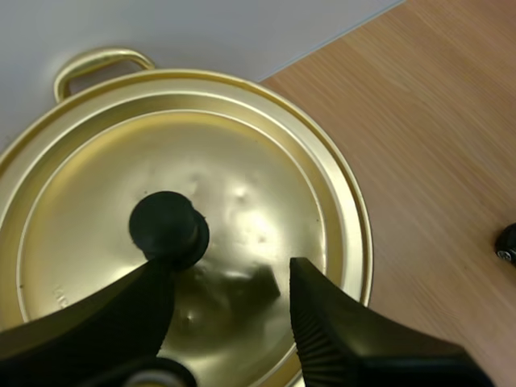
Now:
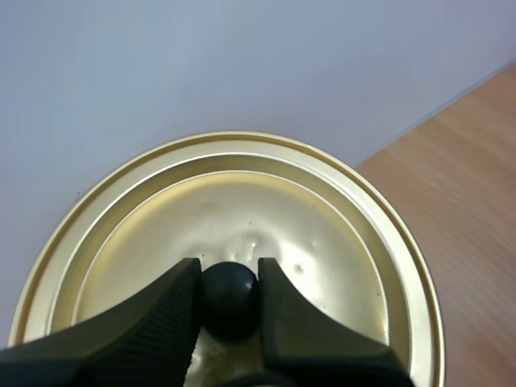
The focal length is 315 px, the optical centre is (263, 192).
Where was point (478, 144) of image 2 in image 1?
[448, 41]
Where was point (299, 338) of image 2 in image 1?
on the gripper
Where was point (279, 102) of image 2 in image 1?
out of view
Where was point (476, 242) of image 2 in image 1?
[437, 149]
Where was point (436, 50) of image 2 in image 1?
out of view
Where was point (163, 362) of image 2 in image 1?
on the gripper
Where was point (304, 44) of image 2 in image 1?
out of view
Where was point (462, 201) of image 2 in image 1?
[425, 104]
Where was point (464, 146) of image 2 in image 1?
[433, 41]
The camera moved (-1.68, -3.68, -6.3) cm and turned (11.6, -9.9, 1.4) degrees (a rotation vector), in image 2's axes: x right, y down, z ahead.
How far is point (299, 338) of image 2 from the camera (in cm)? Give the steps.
In image 1: it moves with the camera, so can't triangulate
Estimated depth ≈ 6.1 cm
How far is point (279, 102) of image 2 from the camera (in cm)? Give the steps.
In image 1: out of view, so can't triangulate
Estimated depth ≈ 20.8 cm
